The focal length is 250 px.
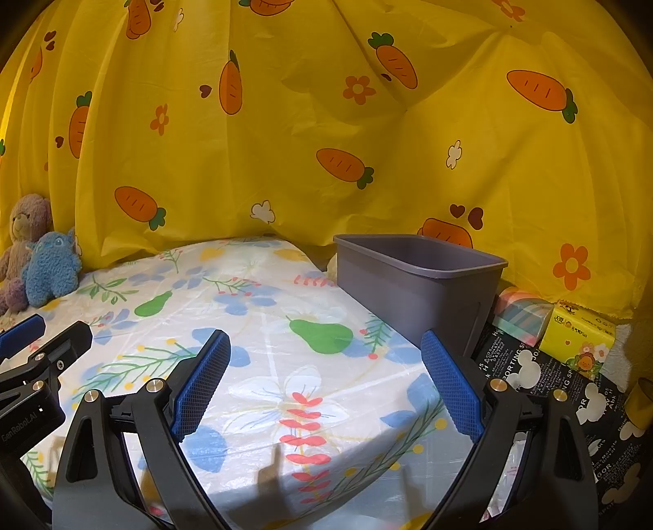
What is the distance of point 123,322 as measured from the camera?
0.972 ft

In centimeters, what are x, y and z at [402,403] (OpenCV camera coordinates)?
(6.9, 12.1, 19.3)

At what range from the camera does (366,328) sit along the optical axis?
0.989 feet

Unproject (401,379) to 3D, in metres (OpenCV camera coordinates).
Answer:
(0.075, 0.110, 0.220)

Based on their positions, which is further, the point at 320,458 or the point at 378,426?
the point at 378,426

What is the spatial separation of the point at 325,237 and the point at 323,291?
0.311 metres

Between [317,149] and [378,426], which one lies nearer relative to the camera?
[378,426]

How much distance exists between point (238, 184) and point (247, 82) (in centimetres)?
26.1

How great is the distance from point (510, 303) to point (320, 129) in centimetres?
59.5

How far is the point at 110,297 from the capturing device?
36.5 centimetres

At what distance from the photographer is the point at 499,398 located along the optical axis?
58mm

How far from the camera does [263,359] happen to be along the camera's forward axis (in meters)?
0.253

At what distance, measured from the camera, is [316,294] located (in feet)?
1.264

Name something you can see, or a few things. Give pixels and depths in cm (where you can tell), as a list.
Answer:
- grey plastic bin [416, 285]: 26.2 cm
- striped pack [520, 314]: 34.5 cm
- yellow tissue pack [582, 338]
- black printed cloth [551, 387]

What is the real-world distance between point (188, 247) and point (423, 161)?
63.0 cm

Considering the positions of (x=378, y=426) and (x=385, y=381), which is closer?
(x=378, y=426)

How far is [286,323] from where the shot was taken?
31.8 cm

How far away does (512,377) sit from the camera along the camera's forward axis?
1.042 feet
